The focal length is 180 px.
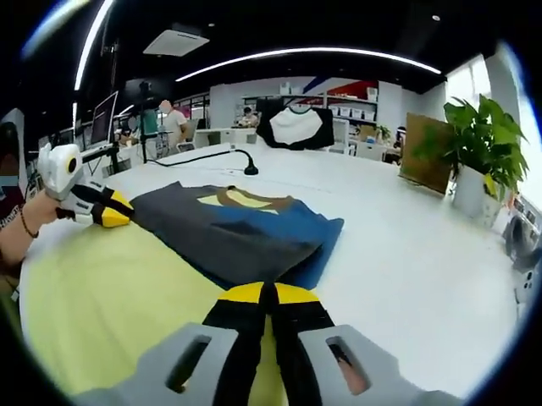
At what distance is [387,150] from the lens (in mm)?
2285

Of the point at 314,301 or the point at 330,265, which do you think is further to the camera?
the point at 330,265

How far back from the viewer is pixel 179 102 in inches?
214.66

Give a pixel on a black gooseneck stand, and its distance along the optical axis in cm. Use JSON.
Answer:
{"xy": [251, 168], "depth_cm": 44.4}

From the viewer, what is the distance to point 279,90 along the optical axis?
4636 millimetres

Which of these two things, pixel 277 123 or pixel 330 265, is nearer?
pixel 330 265

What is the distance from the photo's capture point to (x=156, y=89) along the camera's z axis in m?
1.466

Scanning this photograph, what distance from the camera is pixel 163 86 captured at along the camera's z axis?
5.175ft

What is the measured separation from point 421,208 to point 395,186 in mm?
145

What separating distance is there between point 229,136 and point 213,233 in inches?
138.94

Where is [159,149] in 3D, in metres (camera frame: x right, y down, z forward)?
(-1.447, -0.702, 1.971)

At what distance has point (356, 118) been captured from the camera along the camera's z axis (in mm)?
3896

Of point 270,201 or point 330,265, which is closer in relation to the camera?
point 330,265

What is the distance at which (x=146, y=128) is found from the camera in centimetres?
145.9

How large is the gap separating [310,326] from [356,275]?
121mm

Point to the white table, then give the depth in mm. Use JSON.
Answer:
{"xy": [406, 262], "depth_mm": 160}

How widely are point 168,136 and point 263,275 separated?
8.109 feet

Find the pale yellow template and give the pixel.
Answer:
(110, 296)

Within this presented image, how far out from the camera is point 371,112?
12.085ft

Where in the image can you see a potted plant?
[479, 152]

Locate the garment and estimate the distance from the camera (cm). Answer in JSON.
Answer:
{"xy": [229, 233], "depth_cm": 19.8}

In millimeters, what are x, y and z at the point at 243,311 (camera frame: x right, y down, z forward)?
(-12, 51, 72)
